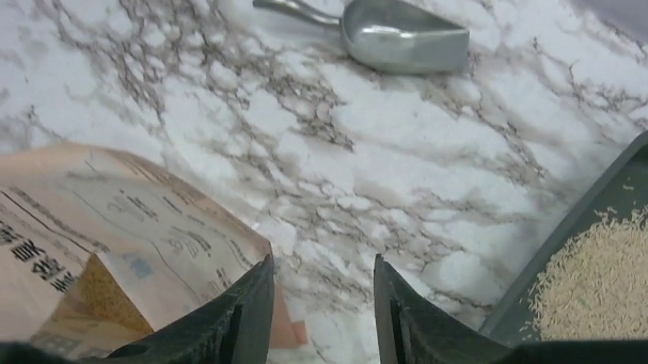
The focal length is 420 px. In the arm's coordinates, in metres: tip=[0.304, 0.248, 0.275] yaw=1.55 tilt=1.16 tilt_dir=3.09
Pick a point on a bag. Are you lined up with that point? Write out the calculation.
Bag: pixel (114, 234)
Going straight down, the gripper lands at: (318, 313)
Offset right in the image ~ -0.121 m
Offset up in the image ~ 0.037 m
Image right, in the arm's axes = (cos(yaw), sin(yaw)) = (cos(1.55), sin(1.55)) = (0.021, 1.000)
Image up, in the arm's axes = (-sin(yaw), cos(yaw)) = (-1.000, 0.021)
Move = offset right * image right + offset up * image up = -0.121 * (0.021, 1.000) + 0.037 * (-1.000, 0.021) = (-0.040, -0.120) m
New position = tip + move = (0.304, 0.248) + (-0.040, -0.120) = (0.264, 0.128) m
Distance to move = sqrt((-0.040)**2 + (-0.120)**2) = 0.126 m
Lined up (within 0.02 m)? 0.126 >= 0.02, so no
